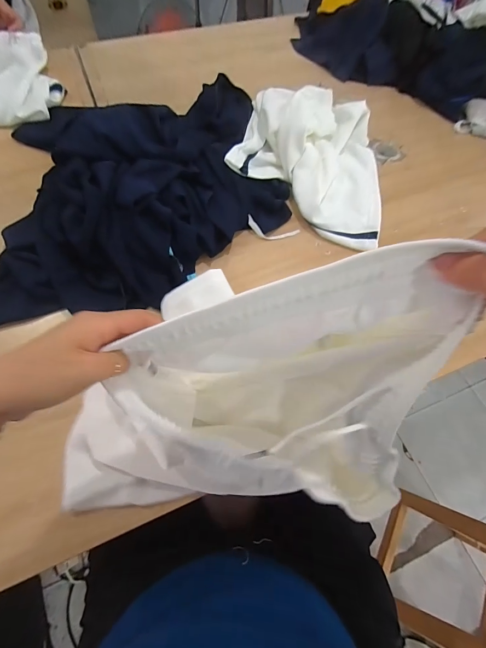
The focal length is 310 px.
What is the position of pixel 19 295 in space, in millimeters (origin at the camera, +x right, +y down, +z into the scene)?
(-364, -47, 498)

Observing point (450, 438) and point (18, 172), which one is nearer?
point (18, 172)

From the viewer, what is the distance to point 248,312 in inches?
8.67

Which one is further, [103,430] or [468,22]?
[468,22]

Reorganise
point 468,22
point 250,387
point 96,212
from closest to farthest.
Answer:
point 250,387, point 96,212, point 468,22

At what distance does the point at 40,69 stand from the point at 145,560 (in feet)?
3.462

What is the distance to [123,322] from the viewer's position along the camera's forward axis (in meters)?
0.236

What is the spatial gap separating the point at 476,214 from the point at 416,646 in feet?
3.897

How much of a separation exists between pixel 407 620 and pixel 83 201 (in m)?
1.024

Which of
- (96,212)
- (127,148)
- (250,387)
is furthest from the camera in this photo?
(127,148)

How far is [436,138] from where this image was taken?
76.1cm

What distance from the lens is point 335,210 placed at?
615 mm

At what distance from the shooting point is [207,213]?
0.547 metres

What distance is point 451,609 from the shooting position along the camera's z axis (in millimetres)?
978

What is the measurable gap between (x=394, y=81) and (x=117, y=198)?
83.9cm

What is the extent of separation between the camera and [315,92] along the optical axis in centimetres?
65.7

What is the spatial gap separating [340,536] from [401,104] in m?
0.994

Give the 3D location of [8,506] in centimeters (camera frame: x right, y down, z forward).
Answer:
(-31.5, 24.5, 41.0)

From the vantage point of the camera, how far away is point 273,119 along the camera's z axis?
2.087 feet

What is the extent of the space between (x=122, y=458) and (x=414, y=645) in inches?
43.75

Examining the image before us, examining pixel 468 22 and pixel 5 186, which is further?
pixel 468 22

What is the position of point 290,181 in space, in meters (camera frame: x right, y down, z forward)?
(0.099, -0.294, 0.632)

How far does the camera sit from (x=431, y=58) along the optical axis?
0.795m
